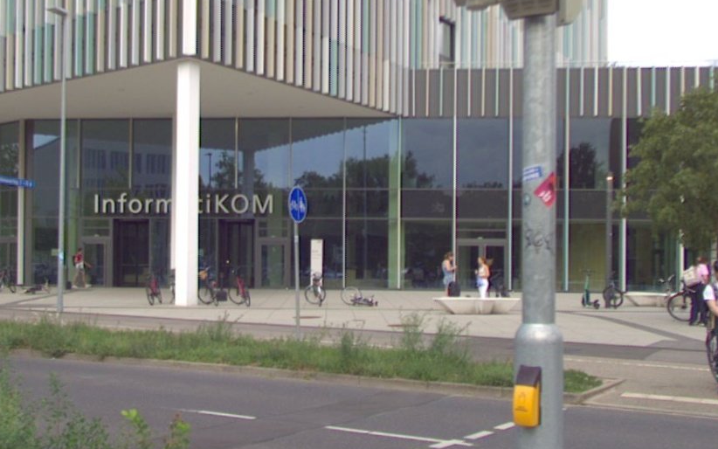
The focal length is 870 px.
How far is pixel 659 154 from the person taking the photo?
2211 cm

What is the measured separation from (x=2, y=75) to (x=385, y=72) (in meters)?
16.3

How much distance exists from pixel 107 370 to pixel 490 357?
5.97 metres

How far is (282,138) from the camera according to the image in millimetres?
47296

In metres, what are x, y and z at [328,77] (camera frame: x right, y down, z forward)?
(-1.27, -5.77, 35.52)

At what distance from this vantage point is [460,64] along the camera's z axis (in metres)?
45.9

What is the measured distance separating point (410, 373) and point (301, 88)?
23.5 m

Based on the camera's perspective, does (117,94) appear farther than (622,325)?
Yes

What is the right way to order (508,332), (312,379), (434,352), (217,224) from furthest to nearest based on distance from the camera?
(217,224) > (508,332) > (434,352) > (312,379)

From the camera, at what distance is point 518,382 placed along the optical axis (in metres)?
11.4

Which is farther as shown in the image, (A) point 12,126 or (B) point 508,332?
(A) point 12,126

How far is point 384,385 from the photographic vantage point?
1198 cm

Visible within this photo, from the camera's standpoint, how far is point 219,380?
12.1 m

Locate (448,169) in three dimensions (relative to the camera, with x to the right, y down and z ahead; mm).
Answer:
(3985, -2427, 40888)

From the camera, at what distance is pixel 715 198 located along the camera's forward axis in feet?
74.6

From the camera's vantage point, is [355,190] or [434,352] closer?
[434,352]

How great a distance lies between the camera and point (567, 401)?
35.0 feet

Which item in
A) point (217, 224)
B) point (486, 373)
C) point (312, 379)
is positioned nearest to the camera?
point (486, 373)

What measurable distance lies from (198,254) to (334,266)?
39.3 feet

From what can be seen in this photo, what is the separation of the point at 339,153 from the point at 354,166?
39.7 inches

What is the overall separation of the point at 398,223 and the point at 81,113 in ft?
49.8

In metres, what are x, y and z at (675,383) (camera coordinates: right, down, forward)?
(4.11, 2.03, 11.98)

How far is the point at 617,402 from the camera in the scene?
10.7 m
